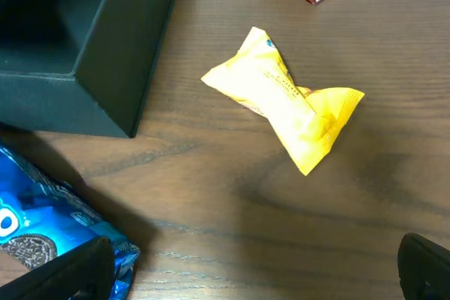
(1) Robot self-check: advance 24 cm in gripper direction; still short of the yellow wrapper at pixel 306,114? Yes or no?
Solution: no
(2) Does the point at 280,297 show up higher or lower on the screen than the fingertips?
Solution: lower
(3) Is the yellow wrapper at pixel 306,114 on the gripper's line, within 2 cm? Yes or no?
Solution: no
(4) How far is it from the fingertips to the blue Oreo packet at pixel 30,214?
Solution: 15 cm
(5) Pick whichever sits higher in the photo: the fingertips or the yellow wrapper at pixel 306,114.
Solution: the yellow wrapper at pixel 306,114
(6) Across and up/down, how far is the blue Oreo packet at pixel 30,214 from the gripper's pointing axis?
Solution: left 13 cm, down 3 cm
